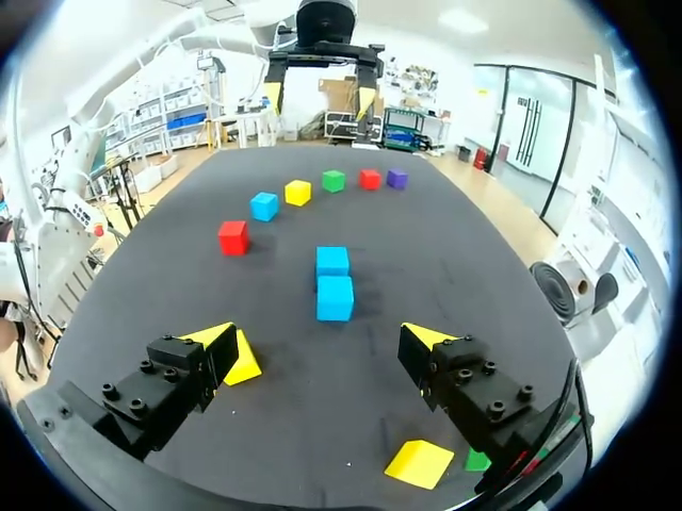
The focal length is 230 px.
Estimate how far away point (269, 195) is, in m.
0.321
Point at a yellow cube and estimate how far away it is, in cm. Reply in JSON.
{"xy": [299, 191], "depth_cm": 34.2}
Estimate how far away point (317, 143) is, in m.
3.655
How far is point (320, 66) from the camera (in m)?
0.223
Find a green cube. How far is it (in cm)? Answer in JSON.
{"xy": [333, 178], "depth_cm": 38.6}
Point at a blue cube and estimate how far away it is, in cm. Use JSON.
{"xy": [335, 295], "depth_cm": 18.5}
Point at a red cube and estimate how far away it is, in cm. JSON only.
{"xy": [232, 234], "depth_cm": 24.3}
